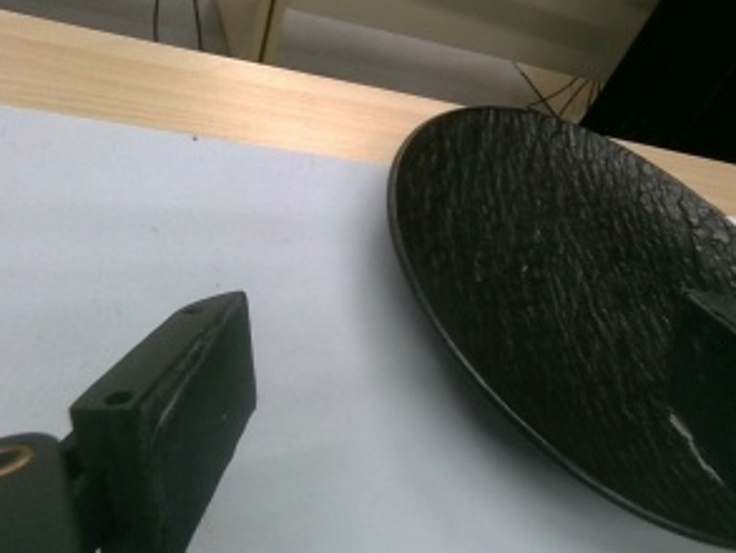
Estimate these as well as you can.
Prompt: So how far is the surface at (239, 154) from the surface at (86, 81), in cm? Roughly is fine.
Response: 9 centimetres.

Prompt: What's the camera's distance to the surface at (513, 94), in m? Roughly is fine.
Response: 2.05 metres.

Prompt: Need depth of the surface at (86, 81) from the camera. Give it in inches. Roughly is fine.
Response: 9 inches.

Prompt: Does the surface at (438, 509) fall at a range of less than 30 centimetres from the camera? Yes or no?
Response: Yes.

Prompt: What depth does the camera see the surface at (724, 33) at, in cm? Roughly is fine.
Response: 119 centimetres.

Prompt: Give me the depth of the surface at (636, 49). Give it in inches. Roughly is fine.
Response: 49 inches.

